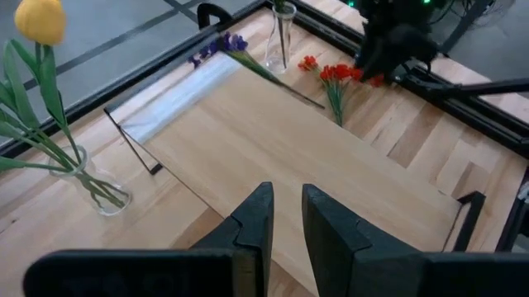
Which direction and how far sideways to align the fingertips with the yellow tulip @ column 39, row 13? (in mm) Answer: 200 mm to the left
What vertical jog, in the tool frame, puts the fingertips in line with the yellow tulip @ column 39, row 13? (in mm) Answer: 88 mm up
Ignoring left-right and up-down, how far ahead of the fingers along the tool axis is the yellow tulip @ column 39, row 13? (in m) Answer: 0.150 m
